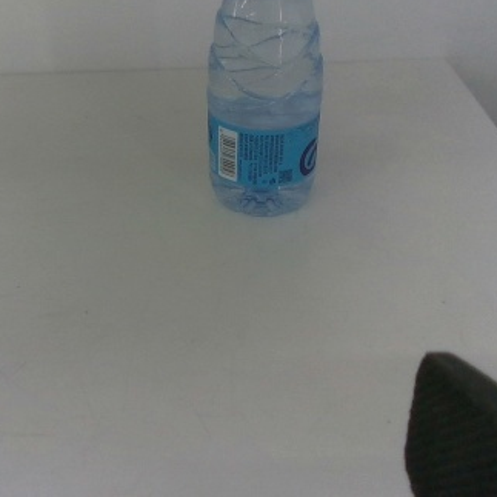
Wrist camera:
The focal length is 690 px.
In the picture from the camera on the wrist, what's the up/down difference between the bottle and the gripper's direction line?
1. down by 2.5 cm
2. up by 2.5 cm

2. up by 2.5 cm

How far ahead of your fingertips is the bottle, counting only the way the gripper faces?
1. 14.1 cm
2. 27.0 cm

2. 27.0 cm

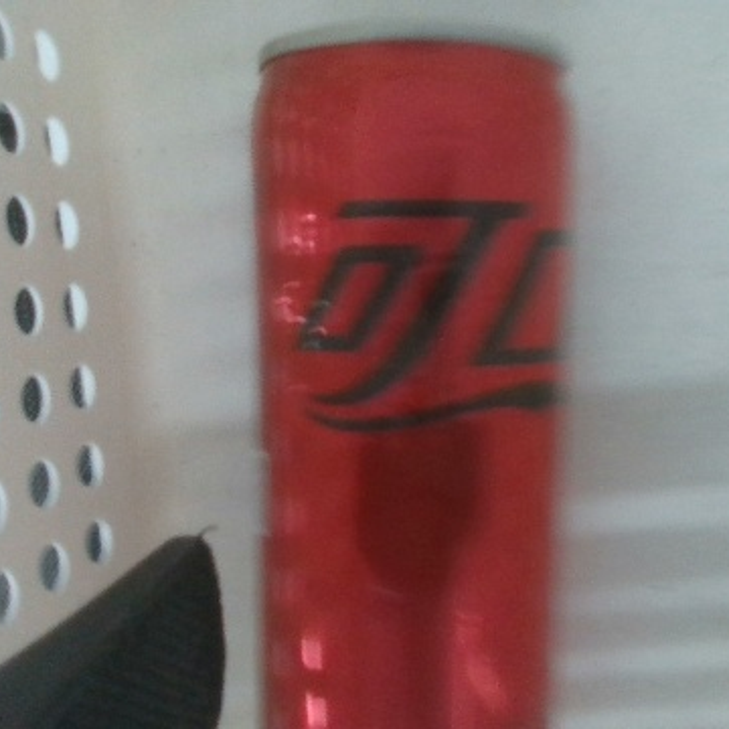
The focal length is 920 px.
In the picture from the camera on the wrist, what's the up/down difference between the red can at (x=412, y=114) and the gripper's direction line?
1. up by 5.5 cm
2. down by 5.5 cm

1. up by 5.5 cm

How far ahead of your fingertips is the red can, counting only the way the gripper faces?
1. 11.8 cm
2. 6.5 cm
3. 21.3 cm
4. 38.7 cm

2. 6.5 cm

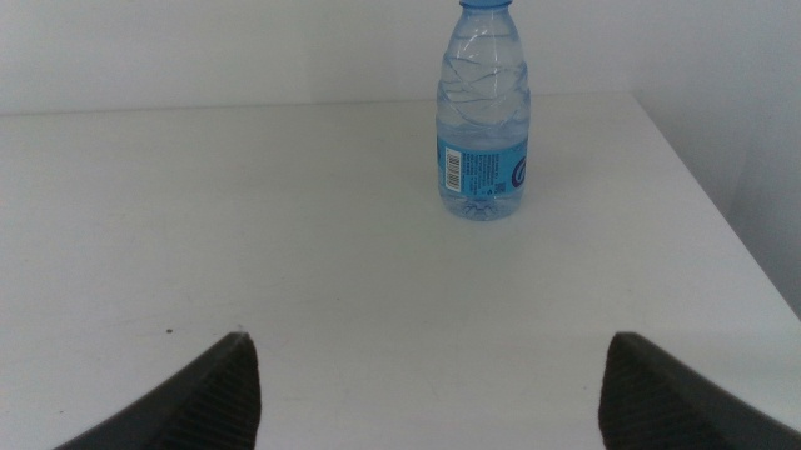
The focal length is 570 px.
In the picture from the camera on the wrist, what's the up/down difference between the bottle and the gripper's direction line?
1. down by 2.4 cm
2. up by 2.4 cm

2. up by 2.4 cm

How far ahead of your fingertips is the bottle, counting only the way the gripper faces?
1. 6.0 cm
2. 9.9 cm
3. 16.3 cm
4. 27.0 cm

4. 27.0 cm

